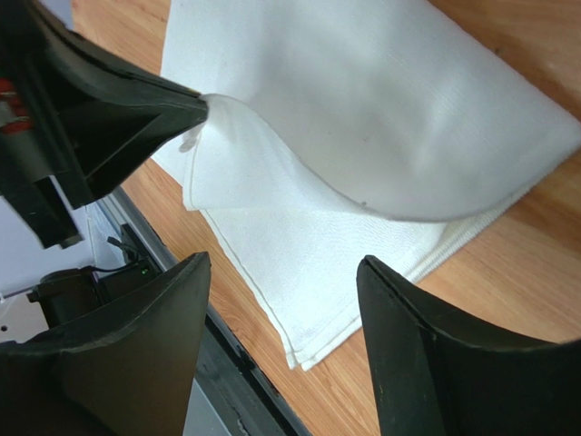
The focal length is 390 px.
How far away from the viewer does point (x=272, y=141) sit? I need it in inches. Estimated at 9.0 inches.
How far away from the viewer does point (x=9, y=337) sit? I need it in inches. Estimated at 14.6 inches.
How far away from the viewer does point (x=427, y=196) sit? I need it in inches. Estimated at 7.0 inches.
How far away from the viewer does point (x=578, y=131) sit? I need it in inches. Estimated at 5.1 inches.
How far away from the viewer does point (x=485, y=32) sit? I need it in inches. Estimated at 5.6 inches.
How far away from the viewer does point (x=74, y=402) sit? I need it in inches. Estimated at 2.2 inches.
